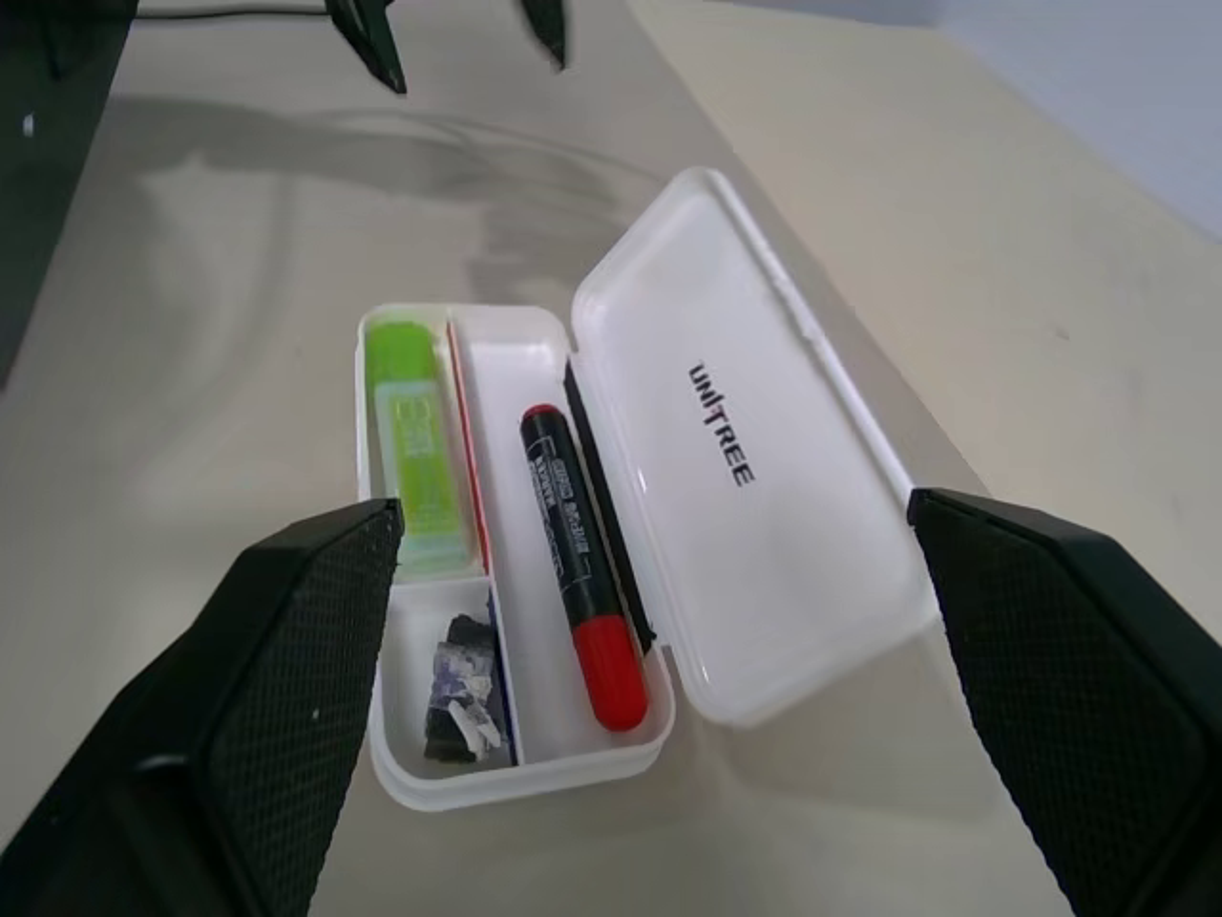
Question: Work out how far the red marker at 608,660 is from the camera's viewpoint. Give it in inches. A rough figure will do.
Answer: 9 inches

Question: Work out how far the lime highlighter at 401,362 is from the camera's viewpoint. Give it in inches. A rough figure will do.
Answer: 12 inches

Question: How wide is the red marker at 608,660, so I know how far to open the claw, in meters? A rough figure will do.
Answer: 0.02 meters

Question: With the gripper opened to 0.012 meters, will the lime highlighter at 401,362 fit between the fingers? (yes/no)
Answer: no

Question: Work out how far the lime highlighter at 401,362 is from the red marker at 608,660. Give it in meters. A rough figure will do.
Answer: 0.14 meters

